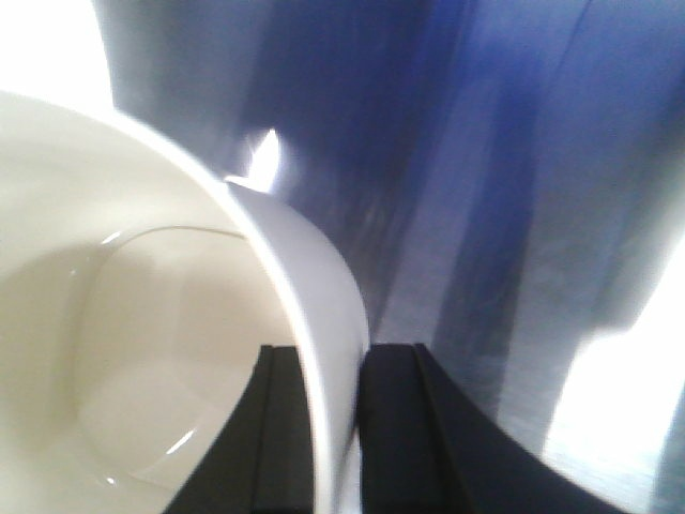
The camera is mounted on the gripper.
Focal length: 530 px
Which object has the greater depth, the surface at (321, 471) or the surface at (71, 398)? the surface at (71, 398)
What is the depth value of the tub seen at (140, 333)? 16.7 cm
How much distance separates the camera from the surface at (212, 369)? 16.8 cm
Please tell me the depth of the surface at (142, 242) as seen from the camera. 16.1 cm
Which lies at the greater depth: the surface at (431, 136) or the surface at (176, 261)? the surface at (431, 136)
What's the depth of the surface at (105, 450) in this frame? 16.5 cm
